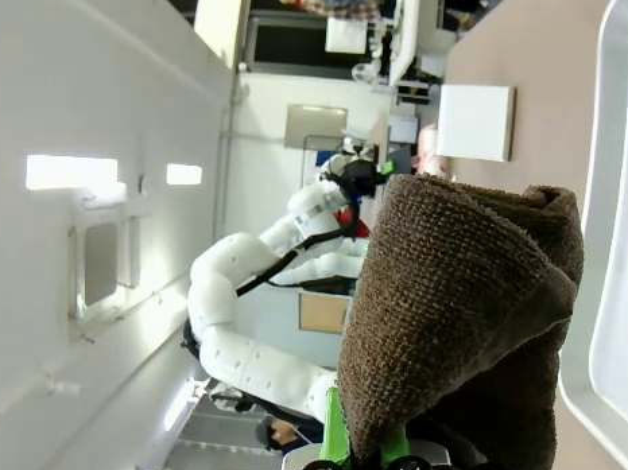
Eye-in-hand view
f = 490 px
1. How much distance separates the camera from pixel (x=58, y=268)? (in m) Number only.
2.67
2. How far off is pixel (x=229, y=439) from whoever took this picture? (in m) Number only.
4.71
3. Need to know the nearer one: the cloth at (x=454, y=314) or pixel (x=245, y=146).
cloth at (x=454, y=314)
4. how far away is pixel (x=68, y=63) from the camera in this shot
(in m) Number only.
2.56
5. Pixel (x=175, y=333) — depth? (in m) Number only.
4.84
6. Looking at this photo, is pixel (x=186, y=98) farther from the camera than pixel (x=112, y=423)? Return a boolean.
True
